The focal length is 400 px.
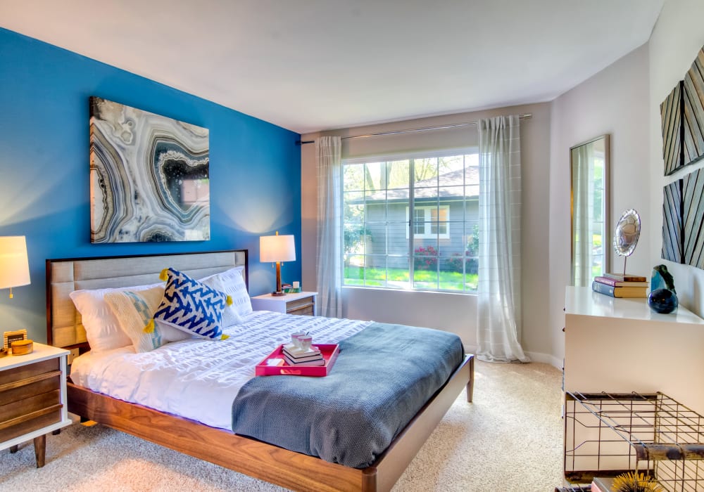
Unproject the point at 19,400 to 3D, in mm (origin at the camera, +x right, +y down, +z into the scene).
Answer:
(-1813, 846, 2164)

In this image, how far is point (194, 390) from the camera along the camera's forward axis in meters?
2.08

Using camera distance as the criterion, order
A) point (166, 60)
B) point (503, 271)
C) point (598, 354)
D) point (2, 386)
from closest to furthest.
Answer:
point (598, 354), point (2, 386), point (166, 60), point (503, 271)

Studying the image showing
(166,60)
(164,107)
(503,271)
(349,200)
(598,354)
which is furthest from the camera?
(349,200)

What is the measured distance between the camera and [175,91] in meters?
3.57

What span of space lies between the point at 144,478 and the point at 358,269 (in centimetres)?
326

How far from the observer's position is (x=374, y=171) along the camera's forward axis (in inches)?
193

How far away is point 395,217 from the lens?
189 inches

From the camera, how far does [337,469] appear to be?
168cm

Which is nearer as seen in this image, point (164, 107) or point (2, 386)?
point (2, 386)

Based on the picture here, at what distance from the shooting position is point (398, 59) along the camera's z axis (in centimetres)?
298

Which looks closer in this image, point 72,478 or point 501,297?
point 72,478

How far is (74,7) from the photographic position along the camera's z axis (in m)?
2.24

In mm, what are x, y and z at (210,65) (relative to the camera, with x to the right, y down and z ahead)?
(-1087, -1389, 3043)

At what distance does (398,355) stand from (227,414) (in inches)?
41.0

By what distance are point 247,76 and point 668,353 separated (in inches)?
130

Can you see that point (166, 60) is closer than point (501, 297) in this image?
Yes

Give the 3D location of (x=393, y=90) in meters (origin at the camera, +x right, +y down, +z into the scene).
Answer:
(0.38, -1.43, 3.64)

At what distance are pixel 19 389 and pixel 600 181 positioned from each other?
14.0 feet

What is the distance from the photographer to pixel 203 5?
7.32 ft

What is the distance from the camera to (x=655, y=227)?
2.51 m

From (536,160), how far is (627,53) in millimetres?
1271

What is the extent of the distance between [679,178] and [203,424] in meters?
2.73
